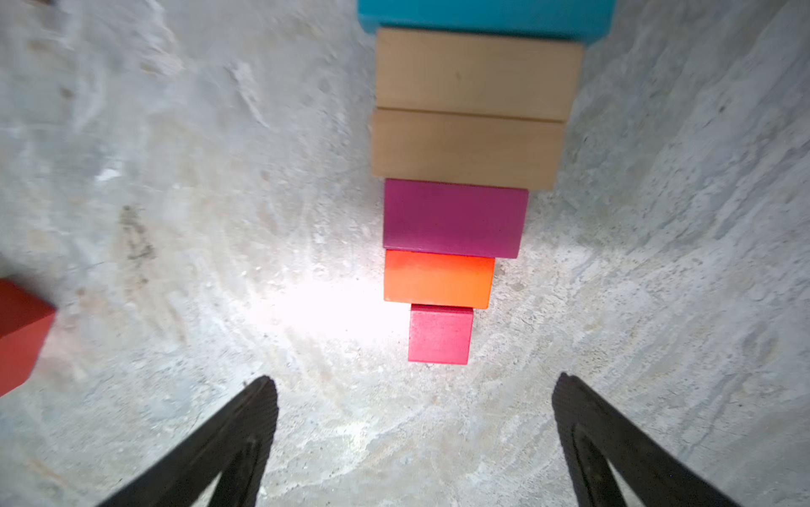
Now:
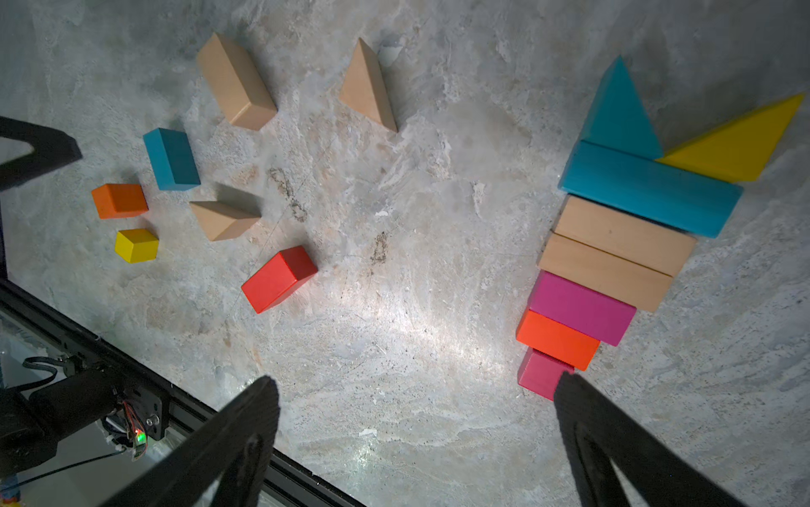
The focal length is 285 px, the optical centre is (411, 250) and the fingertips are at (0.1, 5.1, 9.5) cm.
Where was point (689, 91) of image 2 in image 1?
out of view
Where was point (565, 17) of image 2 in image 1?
out of view
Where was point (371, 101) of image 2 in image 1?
out of view
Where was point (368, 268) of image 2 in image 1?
[134, 274]
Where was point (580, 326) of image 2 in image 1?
[463, 248]
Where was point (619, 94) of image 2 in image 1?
out of view
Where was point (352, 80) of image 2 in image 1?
out of view
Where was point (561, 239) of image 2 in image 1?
[392, 115]
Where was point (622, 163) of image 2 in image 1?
out of view
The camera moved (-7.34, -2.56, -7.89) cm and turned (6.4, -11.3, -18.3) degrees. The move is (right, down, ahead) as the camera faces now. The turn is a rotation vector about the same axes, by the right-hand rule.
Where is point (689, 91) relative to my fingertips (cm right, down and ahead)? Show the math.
Match in image 1: out of view, so can't triangulate
Depth by eye ≈ 17.5 cm
Right of the camera ≈ 17.1 cm
Down from the camera ≈ -9.1 cm
From the fingertips = (right, down, depth) - fingertips = (17.1, -9.1, 17.5) - (0.1, 5.1, 9.5) = (17.0, -14.2, 8.0) cm
Would closing now pinch that exact spot? no
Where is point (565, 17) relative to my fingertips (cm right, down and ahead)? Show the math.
Match in image 1: out of view, so can't triangulate
Depth by eye ≈ 18.7 cm
Right of the camera ≈ 10.1 cm
Down from the camera ≈ -14.3 cm
From the fingertips = (right, down, depth) - fingertips = (10.1, -14.3, 18.7) - (0.1, 5.1, 9.5) = (10.0, -19.4, 9.2) cm
Would closing now pinch that exact spot? no
